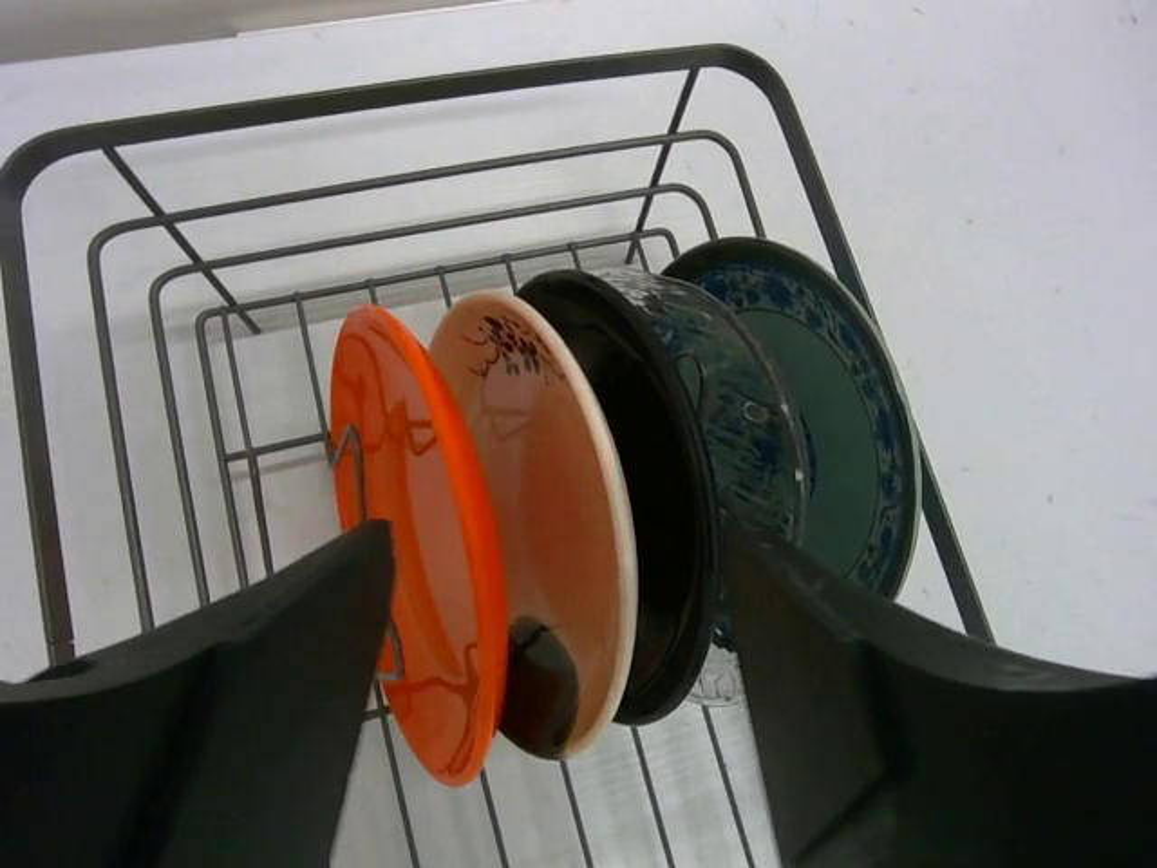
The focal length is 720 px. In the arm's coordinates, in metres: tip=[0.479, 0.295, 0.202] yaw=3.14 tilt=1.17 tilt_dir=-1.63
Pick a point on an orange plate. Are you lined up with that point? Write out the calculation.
Orange plate: pixel (387, 389)
Where the gripper would land if lowered straight down: (538, 566)
Error right in the image ≈ -0.043 m
Error up in the image ≈ 0.047 m
Image right, in the arm's axes = (cos(yaw), sin(yaw)) = (cos(3.14), sin(3.14)) = (-1.000, 0.002)
Image up, in the arm's axes = (-sin(yaw), cos(yaw)) = (-0.002, -1.000)
Move = error right · image right + error up · image up = -0.043 · (-1.000, 0.002) + 0.047 · (-0.002, -1.000) = (0.043, -0.047) m
Target = tip + move = (0.479, 0.295) + (0.043, -0.047) = (0.522, 0.248) m
Length of the move = √(0.043² + (-0.047)²) = 0.064 m
Lined up (within 0.02 m)? 0.064 ≥ 0.02, so no
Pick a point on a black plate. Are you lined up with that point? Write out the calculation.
Black plate: pixel (648, 407)
Where the gripper would land if lowered straight down: (538, 566)
Error right in the image ≈ 0.027 m
Error up in the image ≈ 0.037 m
Image right, in the arm's axes = (cos(yaw), sin(yaw)) = (cos(3.14), sin(3.14)) = (-1.000, 0.002)
Image up, in the arm's axes = (-sin(yaw), cos(yaw)) = (-0.002, -1.000)
Move = error right · image right + error up · image up = 0.027 · (-1.000, 0.002) + 0.037 · (-0.002, -1.000) = (-0.027, -0.037) m
Target = tip + move = (0.479, 0.295) + (-0.027, -0.037) = (0.452, 0.258) m
Length of the move = √((-0.027)² + (-0.037)²) = 0.046 m
Lined up (within 0.02 m)? 0.046 ≥ 0.02, so no
